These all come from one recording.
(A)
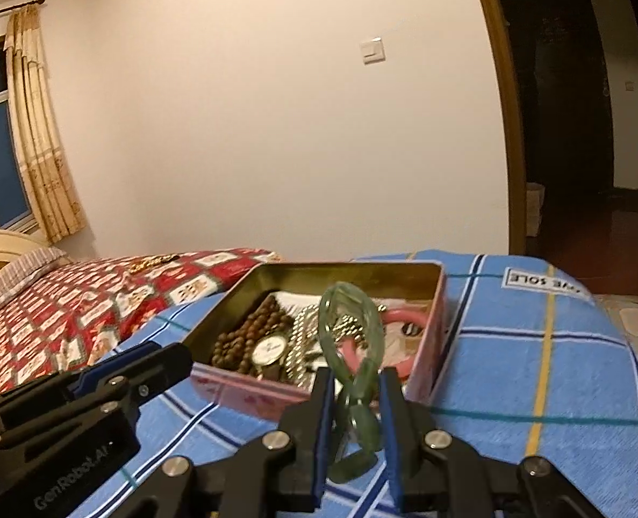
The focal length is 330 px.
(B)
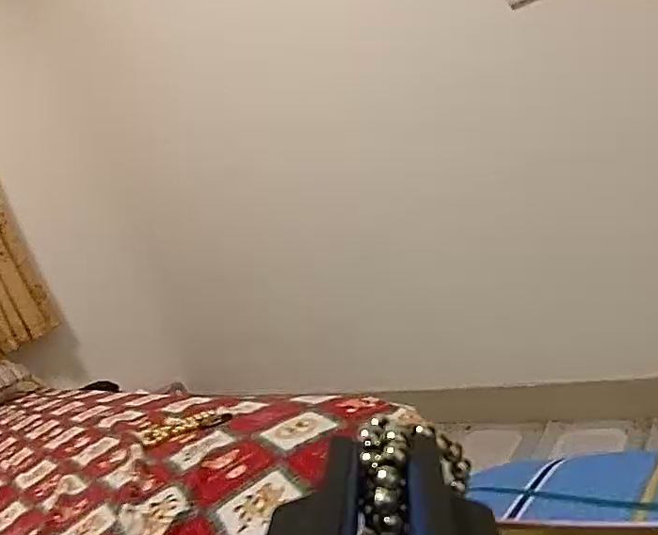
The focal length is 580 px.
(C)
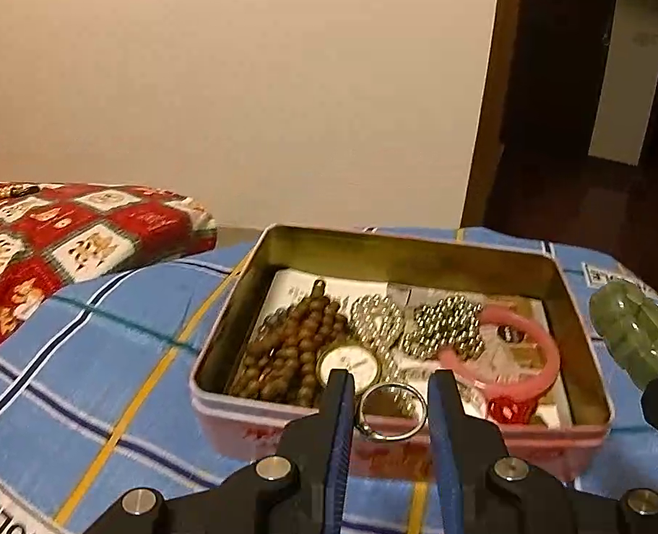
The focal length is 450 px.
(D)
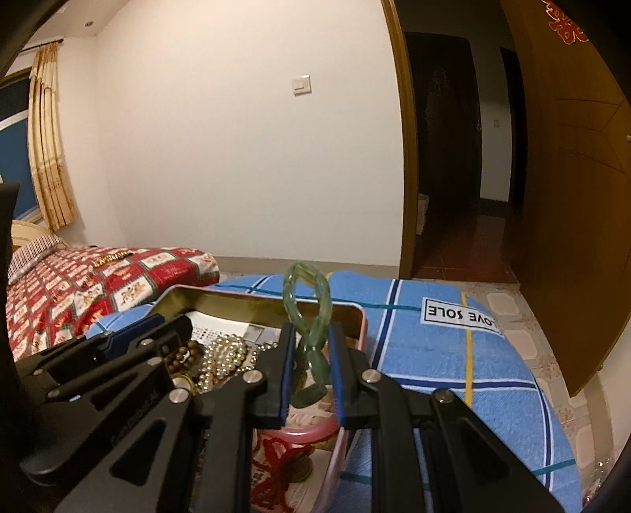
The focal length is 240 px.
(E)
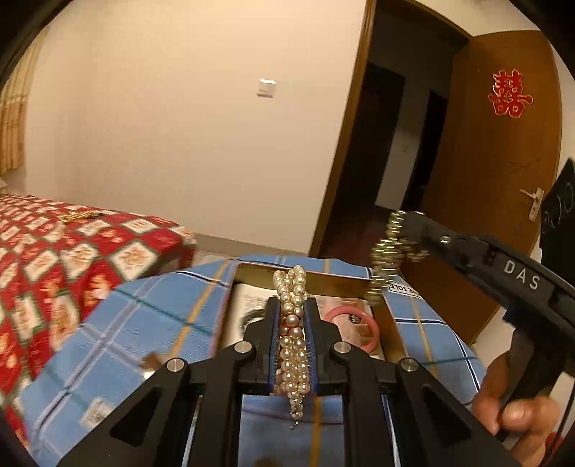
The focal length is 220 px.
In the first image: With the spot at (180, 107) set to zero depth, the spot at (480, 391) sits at -134 centimeters.
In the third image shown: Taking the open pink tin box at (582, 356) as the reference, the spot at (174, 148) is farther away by 113 centimeters.
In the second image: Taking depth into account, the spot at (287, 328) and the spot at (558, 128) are 109 centimeters apart.
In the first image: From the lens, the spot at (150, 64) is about 147 centimeters away.
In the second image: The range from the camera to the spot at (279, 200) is 166 centimeters.
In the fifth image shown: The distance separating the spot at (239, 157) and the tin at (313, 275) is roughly 103 centimeters.
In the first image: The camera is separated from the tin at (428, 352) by 19 centimeters.
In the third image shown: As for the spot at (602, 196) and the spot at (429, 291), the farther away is the spot at (602, 196).
